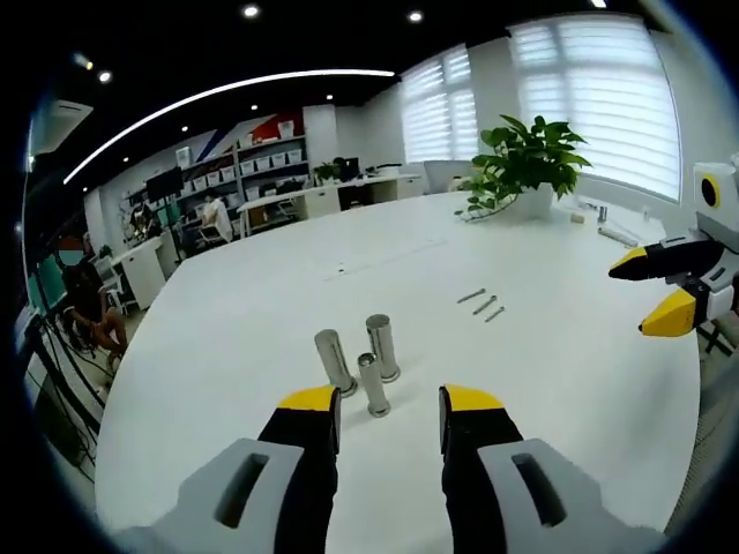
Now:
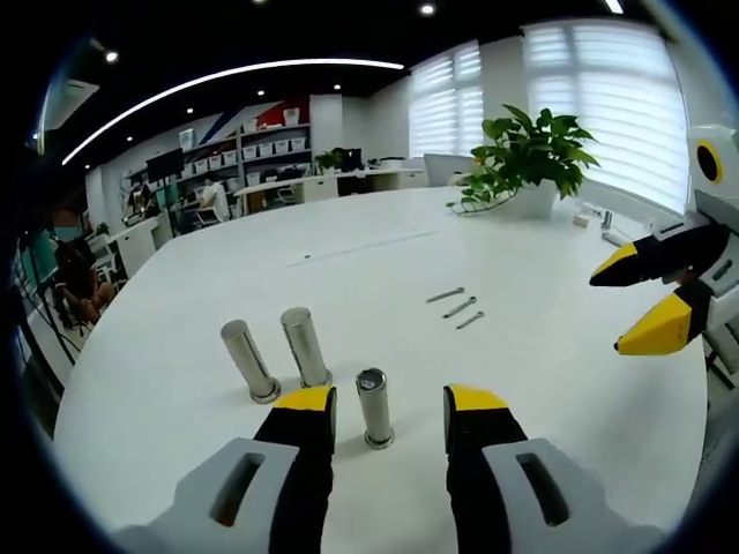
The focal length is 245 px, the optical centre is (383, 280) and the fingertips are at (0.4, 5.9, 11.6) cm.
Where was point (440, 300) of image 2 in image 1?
[468, 300]
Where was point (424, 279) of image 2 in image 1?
[449, 284]
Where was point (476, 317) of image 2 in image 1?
[498, 312]
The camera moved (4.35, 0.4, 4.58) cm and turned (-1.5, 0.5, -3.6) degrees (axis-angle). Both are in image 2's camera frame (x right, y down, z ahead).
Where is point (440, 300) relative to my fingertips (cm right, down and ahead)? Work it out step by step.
Same point in image 1: (468, 300)
Lens distortion: too large to triangulate
Estimated depth ≈ 27.0 cm
Right of the camera ≈ 6.4 cm
Down from the camera ≈ 2.3 cm
From the fingertips = (right, down, depth) - fingertips = (6.4, 2.3, 27.0) - (0.4, 5.9, 11.6) = (6.0, -3.6, 15.4) cm
Between the fingers? no
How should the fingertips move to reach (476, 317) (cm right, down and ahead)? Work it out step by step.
Same point in image 1: (498, 312)
Lens distortion: too large to triangulate
Estimated depth ≈ 23.8 cm
Right of the camera ≈ 9.5 cm
Down from the camera ≈ 3.8 cm
From the fingertips = (right, down, depth) - fingertips = (9.5, 3.8, 23.8) - (0.4, 5.9, 11.6) = (9.1, -2.1, 12.2) cm
Between the fingers? no
